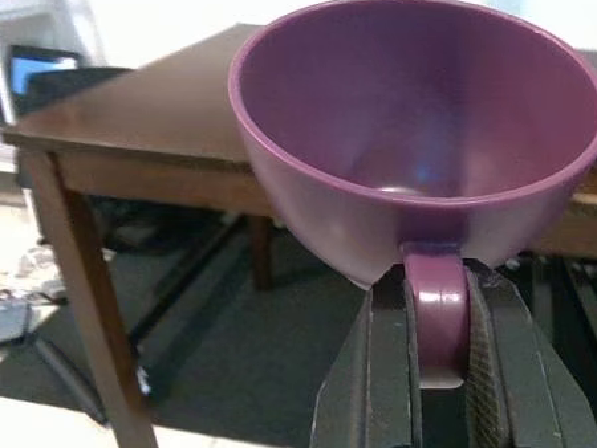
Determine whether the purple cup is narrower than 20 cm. Yes
